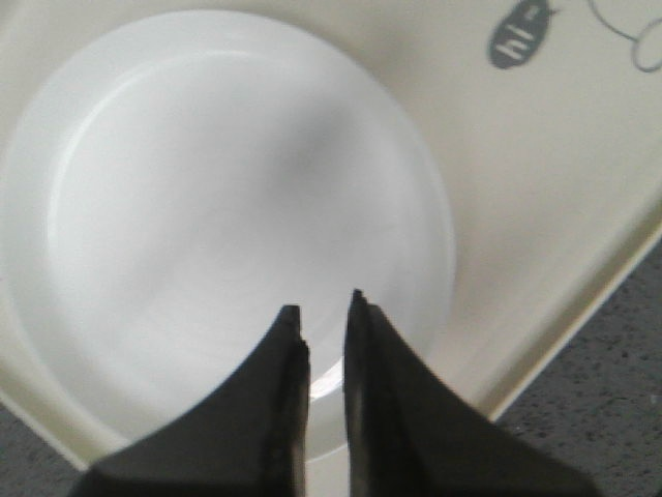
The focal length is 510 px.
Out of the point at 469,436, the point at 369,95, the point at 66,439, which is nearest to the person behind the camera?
the point at 469,436

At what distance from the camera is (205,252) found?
211 mm

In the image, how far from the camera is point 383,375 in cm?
9.0

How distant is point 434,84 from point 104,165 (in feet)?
0.455

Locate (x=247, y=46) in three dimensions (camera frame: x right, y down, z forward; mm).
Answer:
(-31, -67, 190)

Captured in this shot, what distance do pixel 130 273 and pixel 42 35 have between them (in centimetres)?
10.4

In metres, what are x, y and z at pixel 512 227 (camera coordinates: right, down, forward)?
(0.072, 0.001, 0.202)

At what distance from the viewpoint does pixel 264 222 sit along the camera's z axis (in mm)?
208

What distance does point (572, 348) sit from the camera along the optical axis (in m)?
0.202

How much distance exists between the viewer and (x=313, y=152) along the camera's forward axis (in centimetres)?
20.4

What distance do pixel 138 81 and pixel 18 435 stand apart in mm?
166

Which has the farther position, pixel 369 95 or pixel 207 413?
pixel 369 95

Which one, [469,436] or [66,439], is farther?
[66,439]

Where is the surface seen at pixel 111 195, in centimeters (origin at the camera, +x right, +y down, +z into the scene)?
(-9.2, -1.3, 21.4)

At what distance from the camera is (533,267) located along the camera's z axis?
0.662 ft

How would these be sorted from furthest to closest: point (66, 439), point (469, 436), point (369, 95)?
point (66, 439)
point (369, 95)
point (469, 436)

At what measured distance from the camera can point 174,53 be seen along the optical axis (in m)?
0.195

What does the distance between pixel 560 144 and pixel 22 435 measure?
261mm

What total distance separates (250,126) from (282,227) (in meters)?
0.043

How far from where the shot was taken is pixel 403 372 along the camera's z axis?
0.292 ft

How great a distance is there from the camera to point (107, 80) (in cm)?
20.0

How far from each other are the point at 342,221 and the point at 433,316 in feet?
0.170
